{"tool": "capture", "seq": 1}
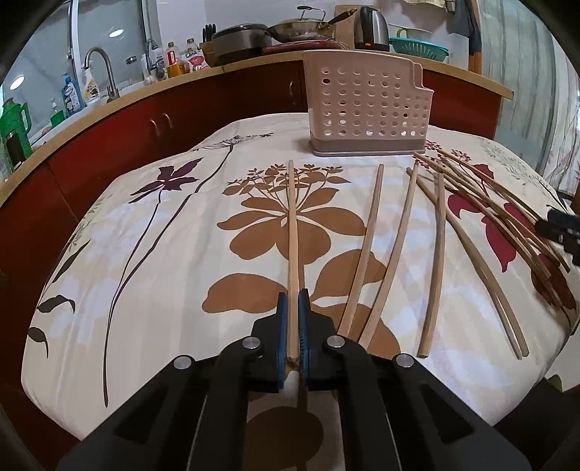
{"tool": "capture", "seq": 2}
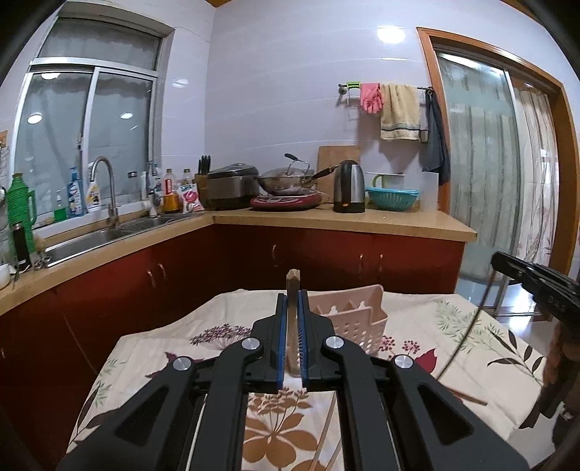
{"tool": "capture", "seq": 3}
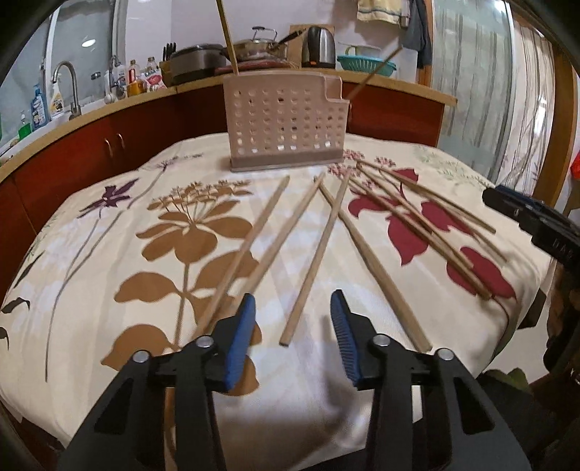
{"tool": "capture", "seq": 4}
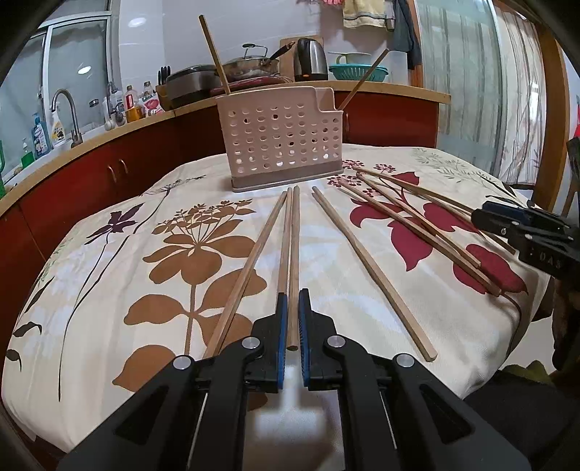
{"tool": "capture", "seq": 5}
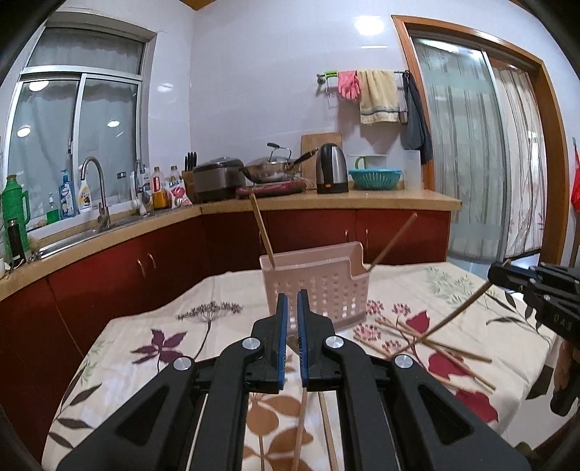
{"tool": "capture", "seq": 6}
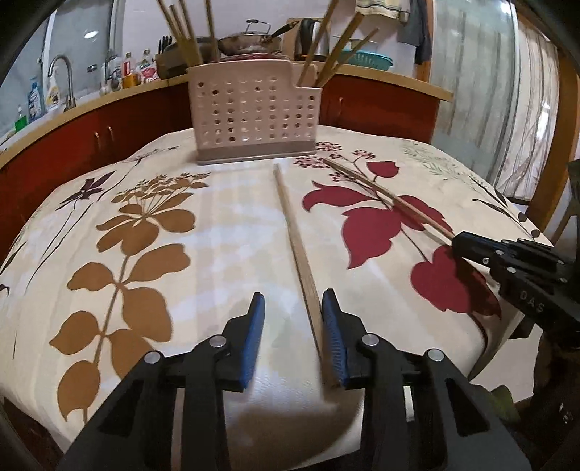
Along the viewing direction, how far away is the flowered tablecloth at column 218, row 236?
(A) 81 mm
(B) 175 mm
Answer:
(B) 175 mm
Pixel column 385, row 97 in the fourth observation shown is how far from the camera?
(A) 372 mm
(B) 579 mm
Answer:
(B) 579 mm
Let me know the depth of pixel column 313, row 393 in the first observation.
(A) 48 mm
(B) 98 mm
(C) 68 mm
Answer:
(B) 98 mm
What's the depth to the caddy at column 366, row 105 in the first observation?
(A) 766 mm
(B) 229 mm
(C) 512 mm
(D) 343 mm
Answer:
(B) 229 mm
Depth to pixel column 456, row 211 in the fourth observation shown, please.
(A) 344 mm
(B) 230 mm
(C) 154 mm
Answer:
(B) 230 mm
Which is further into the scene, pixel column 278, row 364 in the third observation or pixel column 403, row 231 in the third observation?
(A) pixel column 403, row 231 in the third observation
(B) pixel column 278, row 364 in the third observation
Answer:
(A) pixel column 403, row 231 in the third observation
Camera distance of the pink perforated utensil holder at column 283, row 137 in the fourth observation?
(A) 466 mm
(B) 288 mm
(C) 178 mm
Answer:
(B) 288 mm
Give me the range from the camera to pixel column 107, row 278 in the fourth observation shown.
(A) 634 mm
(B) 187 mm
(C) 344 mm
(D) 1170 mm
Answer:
(B) 187 mm
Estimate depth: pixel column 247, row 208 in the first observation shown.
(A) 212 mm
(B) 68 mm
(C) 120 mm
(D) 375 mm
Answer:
(A) 212 mm
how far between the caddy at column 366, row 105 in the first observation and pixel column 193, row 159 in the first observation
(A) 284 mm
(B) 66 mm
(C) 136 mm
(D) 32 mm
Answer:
(A) 284 mm
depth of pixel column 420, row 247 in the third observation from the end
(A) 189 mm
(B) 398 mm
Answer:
(A) 189 mm
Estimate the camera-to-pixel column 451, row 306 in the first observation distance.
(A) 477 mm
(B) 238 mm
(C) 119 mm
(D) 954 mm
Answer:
(C) 119 mm
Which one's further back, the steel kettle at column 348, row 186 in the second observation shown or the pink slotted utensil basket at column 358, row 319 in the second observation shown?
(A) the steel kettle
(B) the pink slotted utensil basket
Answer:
(A) the steel kettle
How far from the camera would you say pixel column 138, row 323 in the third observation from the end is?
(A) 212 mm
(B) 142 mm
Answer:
(B) 142 mm
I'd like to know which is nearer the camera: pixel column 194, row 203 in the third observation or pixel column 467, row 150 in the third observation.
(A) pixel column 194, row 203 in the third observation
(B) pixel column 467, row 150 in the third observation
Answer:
(A) pixel column 194, row 203 in the third observation
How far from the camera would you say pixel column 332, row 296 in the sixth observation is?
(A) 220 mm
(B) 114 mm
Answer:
(B) 114 mm
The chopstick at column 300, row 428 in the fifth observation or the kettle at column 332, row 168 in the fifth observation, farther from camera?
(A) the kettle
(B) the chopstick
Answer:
(A) the kettle
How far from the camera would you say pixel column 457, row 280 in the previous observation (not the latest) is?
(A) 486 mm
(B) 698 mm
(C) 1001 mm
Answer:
(A) 486 mm
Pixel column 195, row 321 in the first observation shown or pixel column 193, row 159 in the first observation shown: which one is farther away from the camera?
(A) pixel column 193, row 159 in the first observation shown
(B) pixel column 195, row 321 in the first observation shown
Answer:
(A) pixel column 193, row 159 in the first observation shown
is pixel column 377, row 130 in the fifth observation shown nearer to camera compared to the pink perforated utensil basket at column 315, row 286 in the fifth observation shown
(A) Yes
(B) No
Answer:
(B) No
